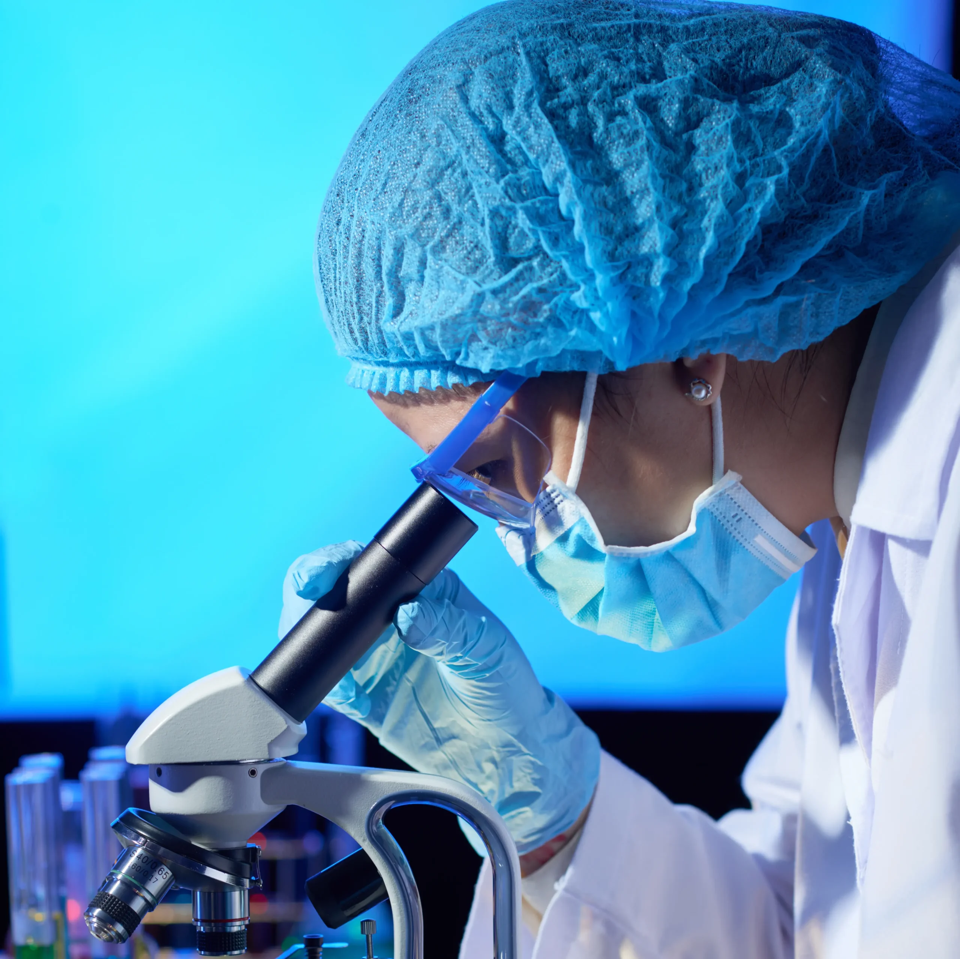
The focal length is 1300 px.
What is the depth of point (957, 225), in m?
0.510
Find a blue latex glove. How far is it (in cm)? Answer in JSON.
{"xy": [461, 701], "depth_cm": 60.3}
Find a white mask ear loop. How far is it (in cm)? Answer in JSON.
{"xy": [582, 431], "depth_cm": 51.9}
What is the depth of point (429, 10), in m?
0.818
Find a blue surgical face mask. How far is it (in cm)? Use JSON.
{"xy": [662, 570], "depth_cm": 54.4}
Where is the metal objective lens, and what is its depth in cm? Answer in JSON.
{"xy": [128, 895], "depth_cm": 44.3}
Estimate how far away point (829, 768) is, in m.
0.655
